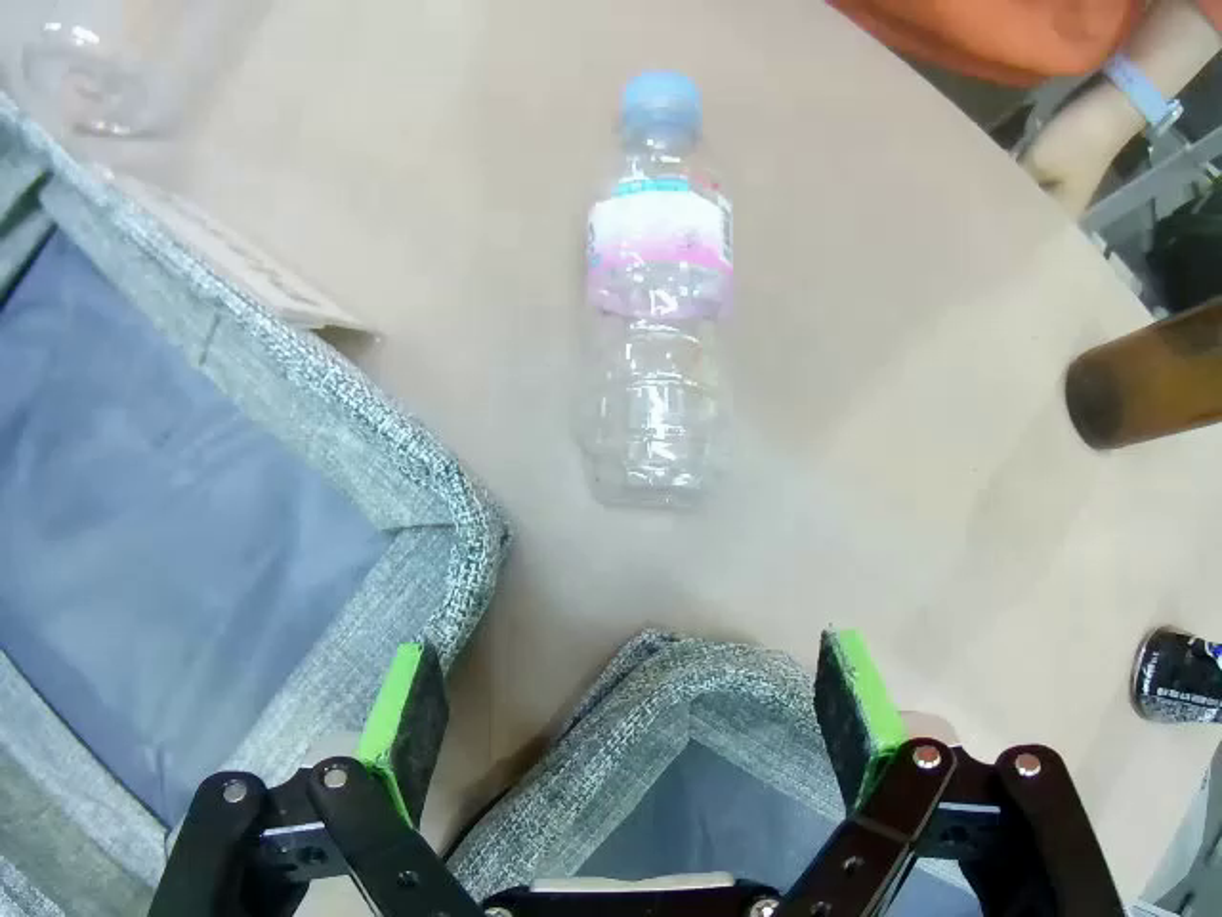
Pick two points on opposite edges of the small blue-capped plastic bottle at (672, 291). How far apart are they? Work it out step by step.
Physical size ≈ 5.0 cm
Endpoints: (587, 287), (730, 294)
Size in pixels = sqrt((730 - 587)^2 + (294 - 287)^2) = 143 px
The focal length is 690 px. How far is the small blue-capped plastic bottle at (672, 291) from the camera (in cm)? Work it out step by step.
Distance from the camera = focal length * physical size / size in pixels = 690 * 5.0 / 143 = 24.1 cm
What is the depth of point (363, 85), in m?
0.271
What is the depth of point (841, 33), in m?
0.313
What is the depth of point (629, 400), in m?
0.227
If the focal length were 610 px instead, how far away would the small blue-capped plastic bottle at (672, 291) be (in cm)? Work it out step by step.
Distance from the camera = focal length * physical size / size in pixels = 610 * 5.0 / 143 = 21.3 cm
